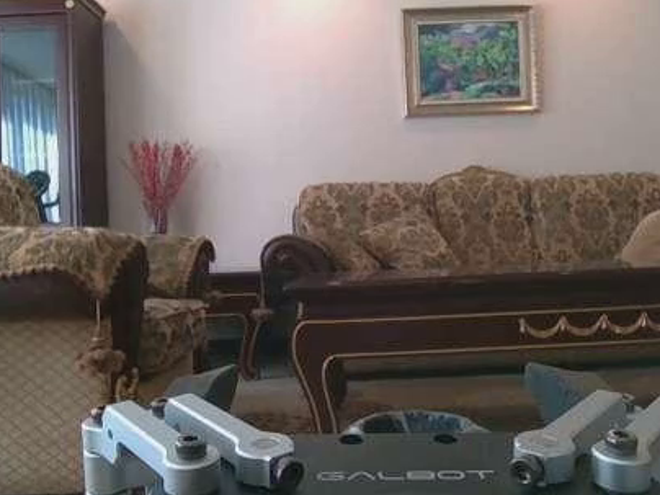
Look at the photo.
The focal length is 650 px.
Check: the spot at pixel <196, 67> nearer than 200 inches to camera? Yes
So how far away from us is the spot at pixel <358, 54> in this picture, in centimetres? About 382.9 centimetres
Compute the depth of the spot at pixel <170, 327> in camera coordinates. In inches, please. About 72.4 inches
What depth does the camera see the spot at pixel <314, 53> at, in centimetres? About 383.9 centimetres
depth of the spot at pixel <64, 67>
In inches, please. About 136.4 inches
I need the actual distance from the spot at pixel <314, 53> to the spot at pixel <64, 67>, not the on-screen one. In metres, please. About 1.397 metres
